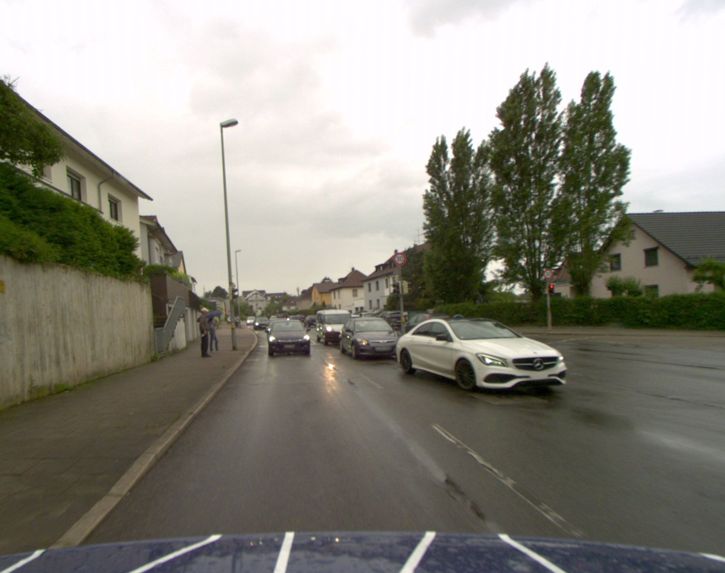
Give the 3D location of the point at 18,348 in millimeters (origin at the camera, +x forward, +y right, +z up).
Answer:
(6386, -6103, -1071)

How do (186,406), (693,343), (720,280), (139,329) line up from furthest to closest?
(720,280) → (693,343) → (139,329) → (186,406)

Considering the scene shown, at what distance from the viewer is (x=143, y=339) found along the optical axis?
1268 cm

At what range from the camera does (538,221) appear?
94.3 ft

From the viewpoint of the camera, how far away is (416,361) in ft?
33.8

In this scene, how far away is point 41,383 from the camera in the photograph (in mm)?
6929

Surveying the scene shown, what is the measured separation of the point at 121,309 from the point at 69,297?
285 cm

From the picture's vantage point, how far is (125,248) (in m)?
12.5

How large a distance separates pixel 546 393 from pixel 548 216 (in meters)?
23.7

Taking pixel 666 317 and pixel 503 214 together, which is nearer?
pixel 666 317

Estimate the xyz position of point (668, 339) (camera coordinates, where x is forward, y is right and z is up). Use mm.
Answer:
(21040, 13195, -2485)

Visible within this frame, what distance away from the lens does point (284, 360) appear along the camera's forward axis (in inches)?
604

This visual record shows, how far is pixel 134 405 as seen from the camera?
6911mm

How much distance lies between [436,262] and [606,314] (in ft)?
42.0

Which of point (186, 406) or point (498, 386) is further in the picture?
point (498, 386)

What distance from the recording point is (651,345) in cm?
1809

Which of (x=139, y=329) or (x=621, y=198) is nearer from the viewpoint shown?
(x=139, y=329)

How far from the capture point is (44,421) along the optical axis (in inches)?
225

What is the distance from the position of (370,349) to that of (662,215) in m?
34.3

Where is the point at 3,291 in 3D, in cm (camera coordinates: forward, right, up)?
(618, -613, -5)

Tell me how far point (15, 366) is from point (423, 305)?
35.6m

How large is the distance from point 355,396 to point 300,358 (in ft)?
26.6

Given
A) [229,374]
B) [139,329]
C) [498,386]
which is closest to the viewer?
[498,386]
